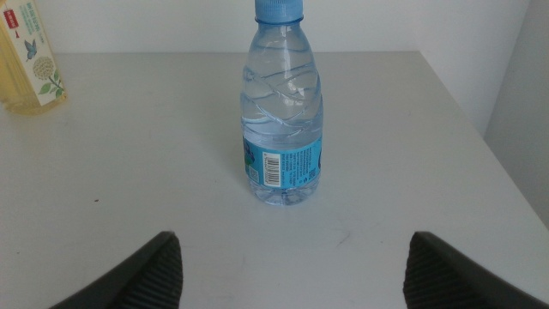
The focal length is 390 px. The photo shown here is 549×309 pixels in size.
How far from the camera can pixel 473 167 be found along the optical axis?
1.214ft

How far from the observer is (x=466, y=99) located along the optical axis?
2.171 feet

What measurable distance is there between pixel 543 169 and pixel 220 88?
45.9 centimetres

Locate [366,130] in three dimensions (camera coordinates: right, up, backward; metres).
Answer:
(0.109, 0.029, -0.429)

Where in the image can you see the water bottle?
[283,120]

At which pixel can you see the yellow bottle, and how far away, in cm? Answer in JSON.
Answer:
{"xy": [26, 60], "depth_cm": 43.4}

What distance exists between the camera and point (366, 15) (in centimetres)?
58.3

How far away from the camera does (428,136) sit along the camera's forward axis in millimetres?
415

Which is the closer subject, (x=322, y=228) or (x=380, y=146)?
(x=322, y=228)

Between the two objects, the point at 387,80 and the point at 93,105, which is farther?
the point at 387,80

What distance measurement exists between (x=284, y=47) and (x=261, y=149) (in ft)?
0.250

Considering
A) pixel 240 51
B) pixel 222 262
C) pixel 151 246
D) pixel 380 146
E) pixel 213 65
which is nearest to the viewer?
pixel 151 246

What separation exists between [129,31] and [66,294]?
45.3cm

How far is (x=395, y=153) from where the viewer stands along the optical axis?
0.392m

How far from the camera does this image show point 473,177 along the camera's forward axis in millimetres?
359

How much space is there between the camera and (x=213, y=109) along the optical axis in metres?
0.475

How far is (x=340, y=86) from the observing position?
0.523 metres

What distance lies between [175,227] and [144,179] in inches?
2.93

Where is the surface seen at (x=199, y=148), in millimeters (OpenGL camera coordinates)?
(-72, 8, -403)
